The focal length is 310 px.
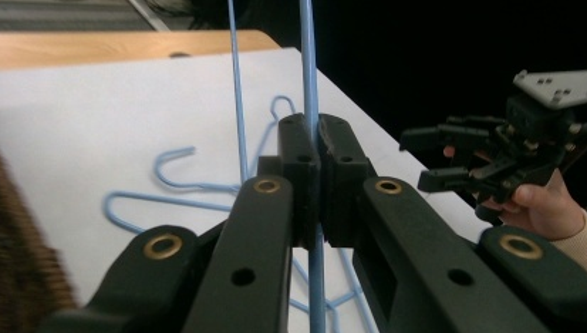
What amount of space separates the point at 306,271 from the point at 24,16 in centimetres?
175.6

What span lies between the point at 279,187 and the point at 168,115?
0.336 metres

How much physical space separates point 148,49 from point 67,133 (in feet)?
0.756

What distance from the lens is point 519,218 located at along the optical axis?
0.321 meters

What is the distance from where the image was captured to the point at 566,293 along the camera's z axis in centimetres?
5.1

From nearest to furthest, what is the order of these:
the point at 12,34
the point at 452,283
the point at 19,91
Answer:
1. the point at 452,283
2. the point at 19,91
3. the point at 12,34

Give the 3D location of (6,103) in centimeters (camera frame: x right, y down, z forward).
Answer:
(-27.8, -6.1, 29.3)

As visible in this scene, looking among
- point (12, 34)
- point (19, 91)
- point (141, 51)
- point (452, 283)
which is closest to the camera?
point (452, 283)

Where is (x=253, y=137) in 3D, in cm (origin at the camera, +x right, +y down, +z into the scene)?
(-5.4, -3.9, 41.4)

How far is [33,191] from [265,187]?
270mm

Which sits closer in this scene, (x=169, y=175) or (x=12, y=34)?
(x=169, y=175)

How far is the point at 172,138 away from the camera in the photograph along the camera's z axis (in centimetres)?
35.3

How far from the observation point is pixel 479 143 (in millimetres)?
315

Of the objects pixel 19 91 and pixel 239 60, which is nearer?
pixel 19 91

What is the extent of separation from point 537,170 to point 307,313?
24.2cm

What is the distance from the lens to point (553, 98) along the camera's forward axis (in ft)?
0.856

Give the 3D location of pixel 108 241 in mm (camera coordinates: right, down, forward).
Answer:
(-153, 62, 252)

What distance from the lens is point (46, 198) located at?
0.252 meters

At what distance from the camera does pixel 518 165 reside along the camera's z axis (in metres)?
0.276

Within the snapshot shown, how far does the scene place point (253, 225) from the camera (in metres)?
0.065

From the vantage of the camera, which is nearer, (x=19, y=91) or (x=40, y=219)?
(x=40, y=219)

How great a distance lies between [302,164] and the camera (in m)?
0.088
